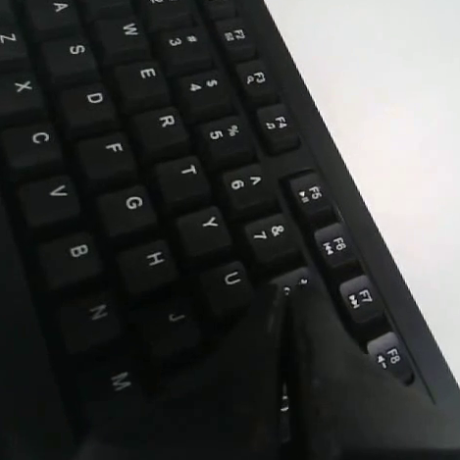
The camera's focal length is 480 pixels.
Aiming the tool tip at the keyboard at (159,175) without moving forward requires 3.9 cm to the left and 3.1 cm up.
